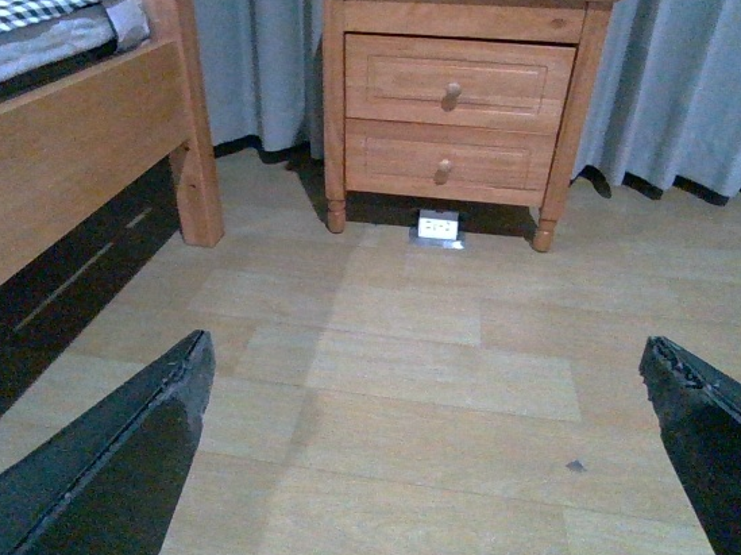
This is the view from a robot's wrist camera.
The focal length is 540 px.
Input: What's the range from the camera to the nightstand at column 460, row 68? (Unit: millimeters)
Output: Approximately 879 millimeters.
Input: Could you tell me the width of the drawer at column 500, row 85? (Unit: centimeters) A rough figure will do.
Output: Approximately 13 centimeters.
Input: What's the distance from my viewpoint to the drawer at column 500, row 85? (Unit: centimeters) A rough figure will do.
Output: Close to 88 centimeters.
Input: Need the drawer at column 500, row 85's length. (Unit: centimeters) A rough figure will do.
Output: Roughly 36 centimeters at its longest.
